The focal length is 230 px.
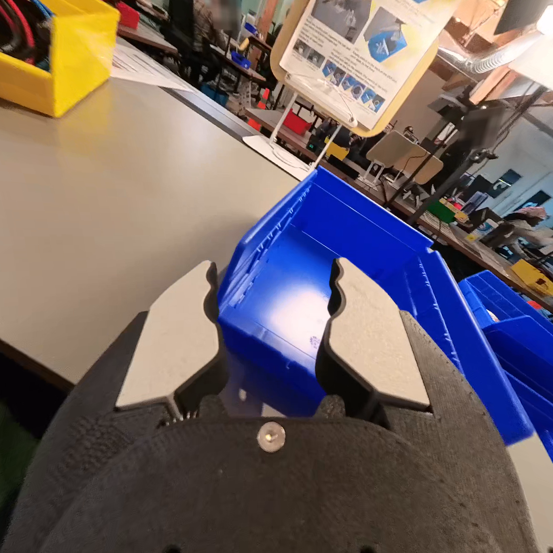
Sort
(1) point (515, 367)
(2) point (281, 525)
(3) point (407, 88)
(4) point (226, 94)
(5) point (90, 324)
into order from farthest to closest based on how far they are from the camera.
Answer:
1. (4) point (226, 94)
2. (3) point (407, 88)
3. (1) point (515, 367)
4. (5) point (90, 324)
5. (2) point (281, 525)

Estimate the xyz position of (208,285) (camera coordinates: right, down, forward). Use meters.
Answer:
(-0.031, 0.004, 0.104)

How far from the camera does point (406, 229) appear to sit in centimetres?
35.3

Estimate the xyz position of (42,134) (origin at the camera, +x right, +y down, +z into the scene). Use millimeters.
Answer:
(-271, -164, 268)

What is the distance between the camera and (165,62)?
394.1 centimetres

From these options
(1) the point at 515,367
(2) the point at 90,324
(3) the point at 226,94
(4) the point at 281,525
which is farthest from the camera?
(3) the point at 226,94

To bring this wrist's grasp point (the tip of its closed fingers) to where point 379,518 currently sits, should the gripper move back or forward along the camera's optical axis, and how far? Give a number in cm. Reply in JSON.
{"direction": "back", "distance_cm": 10.5}

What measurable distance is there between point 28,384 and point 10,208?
14.3 cm

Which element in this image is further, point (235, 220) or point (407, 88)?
point (407, 88)

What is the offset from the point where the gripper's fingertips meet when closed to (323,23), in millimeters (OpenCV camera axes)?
(110, -571, 388)

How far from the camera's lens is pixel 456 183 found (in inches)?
120.28

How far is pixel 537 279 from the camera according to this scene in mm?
1803

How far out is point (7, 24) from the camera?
294 millimetres

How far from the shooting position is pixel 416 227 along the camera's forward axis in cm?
181.2

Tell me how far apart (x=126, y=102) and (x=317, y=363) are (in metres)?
0.572

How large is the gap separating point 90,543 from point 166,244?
23.8 cm

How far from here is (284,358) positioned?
6.51 inches

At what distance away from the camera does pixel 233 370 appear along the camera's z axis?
0.620 ft

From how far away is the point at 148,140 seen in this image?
372mm

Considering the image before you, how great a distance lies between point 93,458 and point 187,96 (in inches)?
31.65

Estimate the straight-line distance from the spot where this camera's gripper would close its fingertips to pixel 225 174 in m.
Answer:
0.339

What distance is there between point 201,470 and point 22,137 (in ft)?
1.248

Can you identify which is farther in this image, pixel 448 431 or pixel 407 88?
pixel 407 88

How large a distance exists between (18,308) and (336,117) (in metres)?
0.685

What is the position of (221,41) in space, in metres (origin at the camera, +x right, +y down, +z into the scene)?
(-0.761, -3.243, 3.203)

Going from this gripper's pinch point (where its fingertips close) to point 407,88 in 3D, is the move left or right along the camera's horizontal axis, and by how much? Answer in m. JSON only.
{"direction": "right", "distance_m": 0.303}

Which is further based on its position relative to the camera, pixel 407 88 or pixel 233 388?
pixel 407 88
